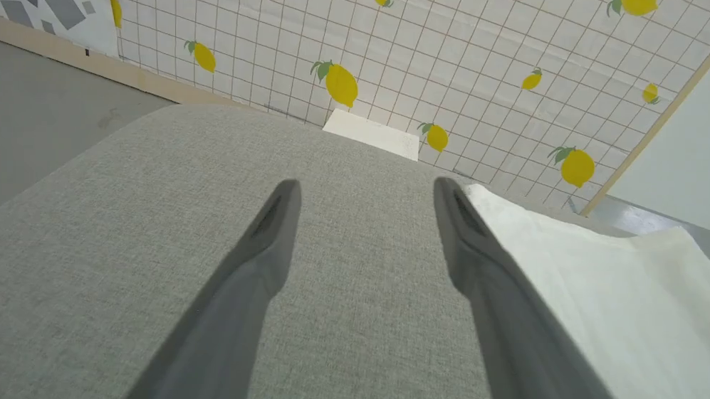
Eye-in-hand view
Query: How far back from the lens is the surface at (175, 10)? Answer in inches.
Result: approximately 30.3 inches
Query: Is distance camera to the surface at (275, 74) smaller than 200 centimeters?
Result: yep
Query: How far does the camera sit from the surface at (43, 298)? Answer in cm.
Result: approximately 16.7 centimeters
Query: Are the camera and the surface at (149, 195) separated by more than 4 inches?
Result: yep
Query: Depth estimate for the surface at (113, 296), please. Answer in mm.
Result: approximately 176 millimeters
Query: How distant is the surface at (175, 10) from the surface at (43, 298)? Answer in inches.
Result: approximately 32.3 inches
